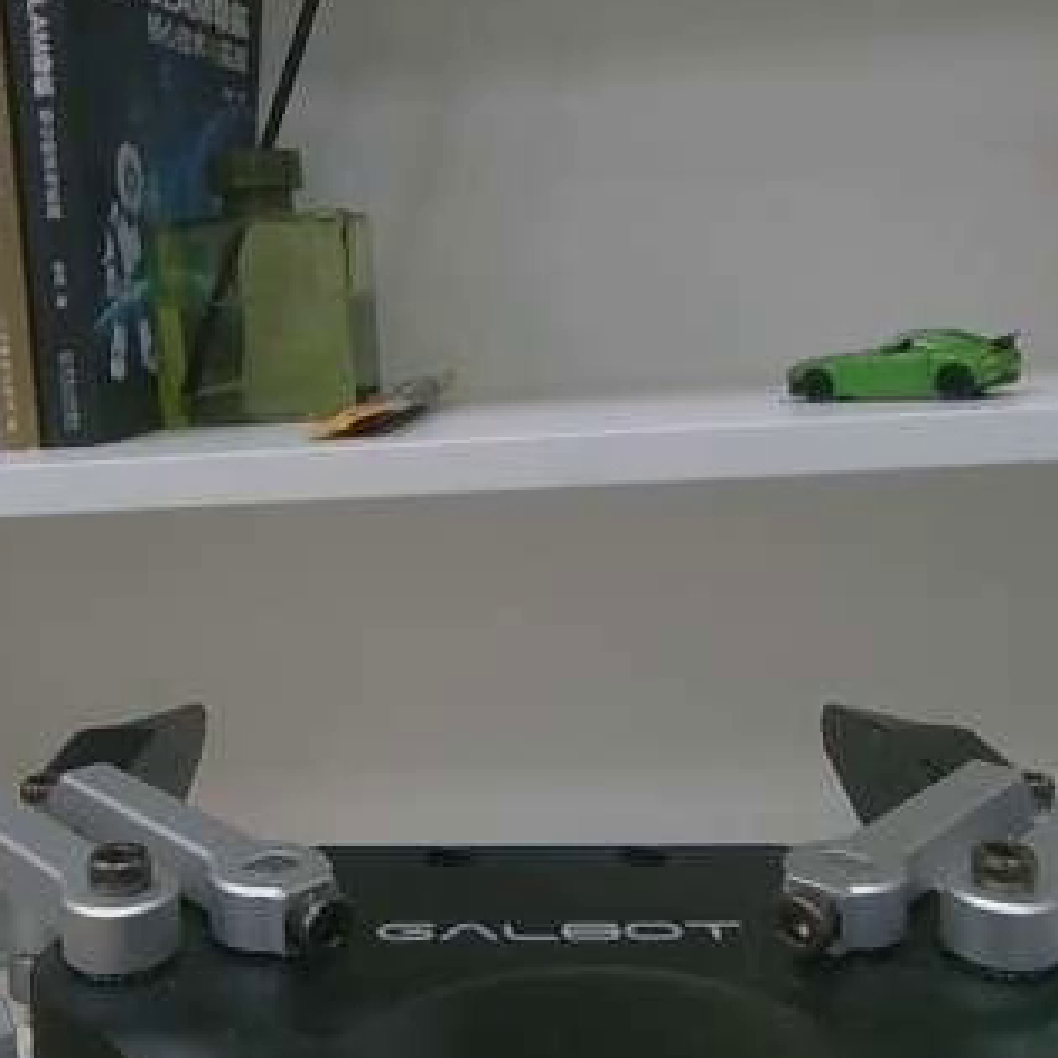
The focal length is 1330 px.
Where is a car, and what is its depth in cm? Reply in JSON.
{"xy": [908, 367], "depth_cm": 46.9}
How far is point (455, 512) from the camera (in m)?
0.693
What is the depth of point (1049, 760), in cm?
67.6
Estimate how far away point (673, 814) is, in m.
0.698
